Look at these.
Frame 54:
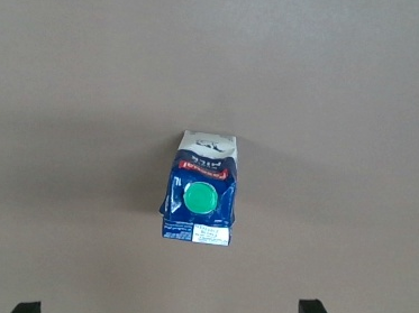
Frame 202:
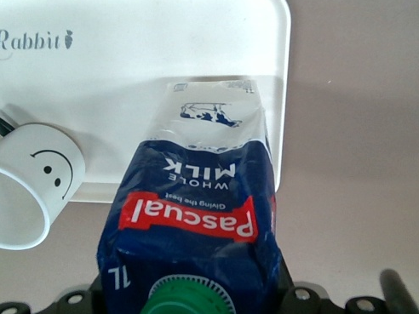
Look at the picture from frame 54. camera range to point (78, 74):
62 cm
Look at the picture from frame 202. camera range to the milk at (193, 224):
13 cm
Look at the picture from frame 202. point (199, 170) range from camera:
16 cm
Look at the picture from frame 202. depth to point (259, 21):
27 cm
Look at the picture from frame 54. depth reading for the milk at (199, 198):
45 cm
